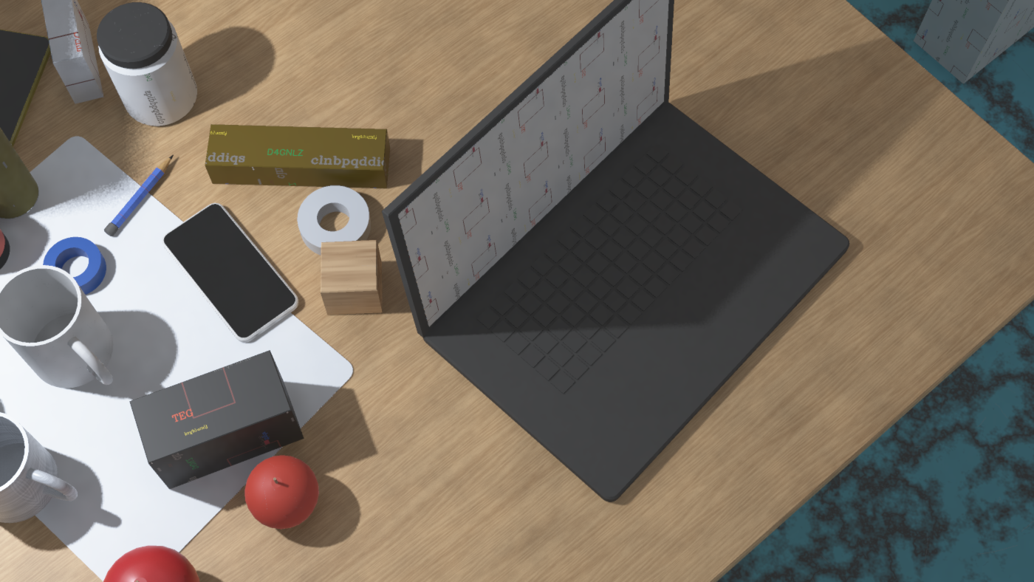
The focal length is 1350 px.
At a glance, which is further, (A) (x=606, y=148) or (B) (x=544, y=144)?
(A) (x=606, y=148)

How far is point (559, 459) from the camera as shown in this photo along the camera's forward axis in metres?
1.23

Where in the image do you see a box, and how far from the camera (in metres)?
[216, 420], 1.164 metres

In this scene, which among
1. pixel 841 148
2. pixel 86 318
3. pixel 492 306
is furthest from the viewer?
pixel 841 148

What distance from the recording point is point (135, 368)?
1.27m

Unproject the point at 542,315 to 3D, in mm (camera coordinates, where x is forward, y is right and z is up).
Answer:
(1279, 24, -23)

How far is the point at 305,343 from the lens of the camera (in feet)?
4.20

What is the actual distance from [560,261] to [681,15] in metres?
0.33

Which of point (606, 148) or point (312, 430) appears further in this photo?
point (606, 148)

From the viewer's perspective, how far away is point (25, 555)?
119.5 cm

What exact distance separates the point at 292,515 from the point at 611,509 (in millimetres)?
283

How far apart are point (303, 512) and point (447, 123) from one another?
0.44 meters

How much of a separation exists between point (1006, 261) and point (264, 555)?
0.76 metres

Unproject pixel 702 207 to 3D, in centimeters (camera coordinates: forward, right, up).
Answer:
(132.8, 18.3, 8.3)

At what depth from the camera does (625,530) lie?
1.21 metres

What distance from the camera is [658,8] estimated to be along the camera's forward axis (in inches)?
48.33

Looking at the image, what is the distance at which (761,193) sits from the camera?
4.383ft

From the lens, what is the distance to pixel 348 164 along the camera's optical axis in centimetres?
131.9
